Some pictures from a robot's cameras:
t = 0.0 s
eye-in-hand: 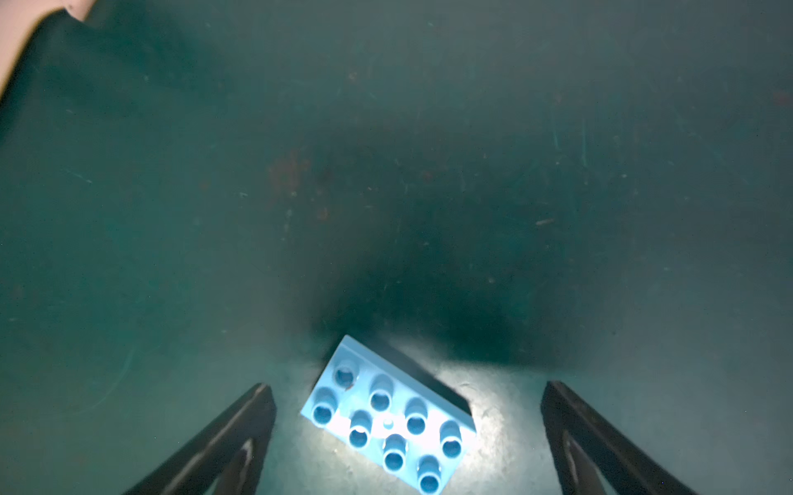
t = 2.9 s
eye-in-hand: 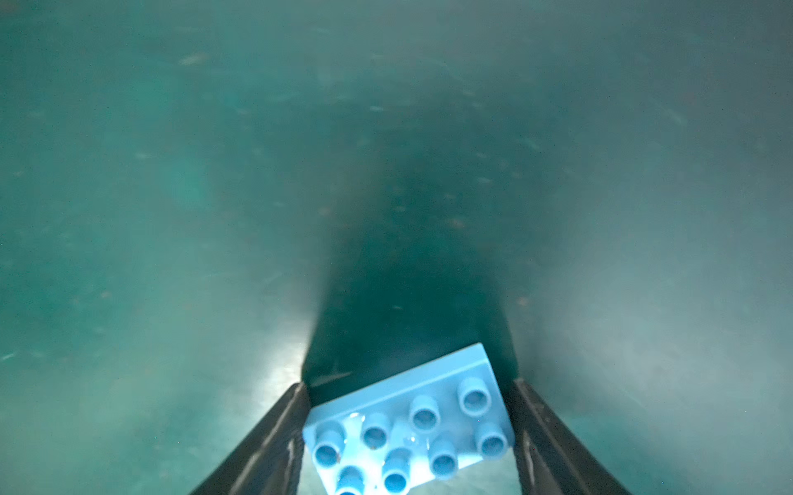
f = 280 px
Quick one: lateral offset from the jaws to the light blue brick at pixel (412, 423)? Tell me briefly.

Probably 0.3 centimetres right.

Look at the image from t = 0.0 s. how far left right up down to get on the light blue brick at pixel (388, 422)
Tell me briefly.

You'd go 0.5 centimetres left and 1.5 centimetres down.

